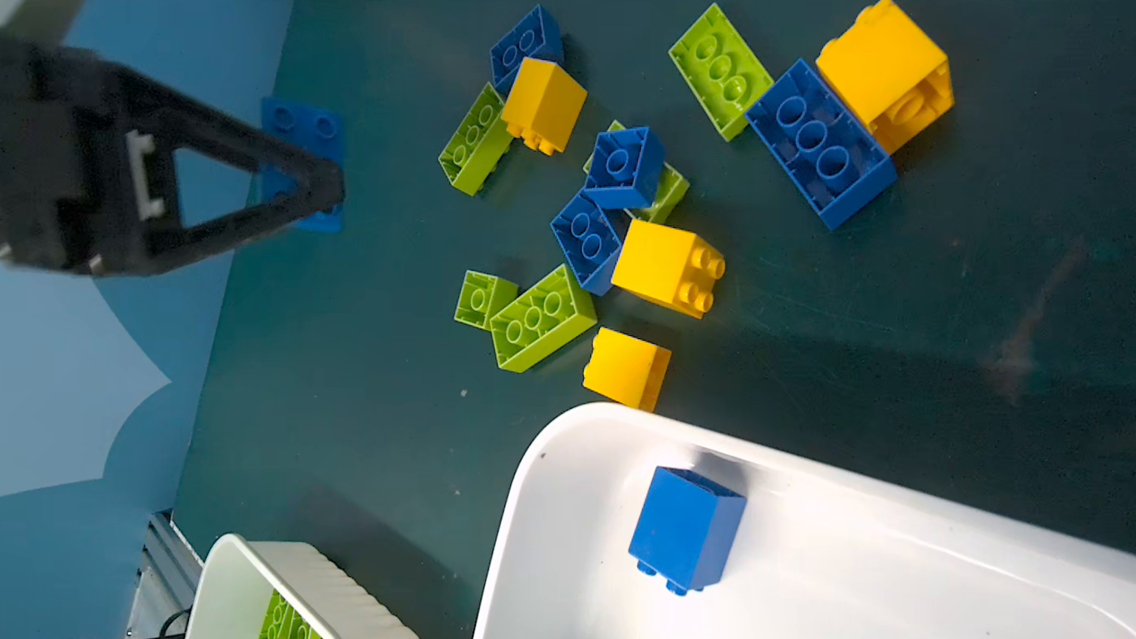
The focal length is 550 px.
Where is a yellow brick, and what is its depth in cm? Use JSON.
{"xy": [882, 67], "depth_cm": 20.9}
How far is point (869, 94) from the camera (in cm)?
21.0
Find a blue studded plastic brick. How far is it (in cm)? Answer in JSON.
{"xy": [838, 169], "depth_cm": 23.3}
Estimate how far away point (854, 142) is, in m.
0.234
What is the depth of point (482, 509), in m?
0.350
